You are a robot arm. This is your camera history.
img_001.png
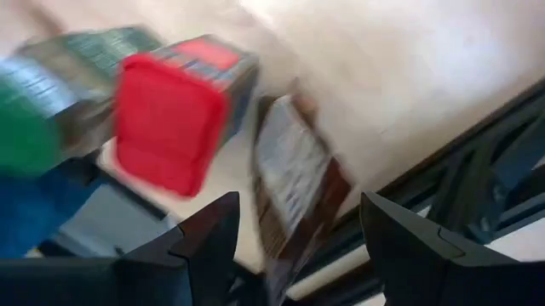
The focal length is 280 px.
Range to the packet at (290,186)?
118 millimeters

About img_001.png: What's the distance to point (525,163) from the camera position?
148 millimeters

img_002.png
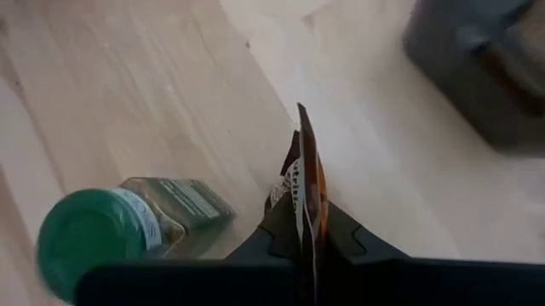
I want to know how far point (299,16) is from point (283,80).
52 millimeters

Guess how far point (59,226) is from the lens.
103 millimeters

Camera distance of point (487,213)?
179 millimeters

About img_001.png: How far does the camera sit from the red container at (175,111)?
120 millimeters

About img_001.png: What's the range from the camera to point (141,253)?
60 millimeters

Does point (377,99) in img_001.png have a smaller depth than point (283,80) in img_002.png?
yes

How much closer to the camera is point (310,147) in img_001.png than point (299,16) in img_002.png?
91 millimeters

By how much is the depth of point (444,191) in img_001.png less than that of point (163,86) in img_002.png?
61 millimeters

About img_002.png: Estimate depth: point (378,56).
200 millimeters

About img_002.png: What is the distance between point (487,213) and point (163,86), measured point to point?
251 millimeters

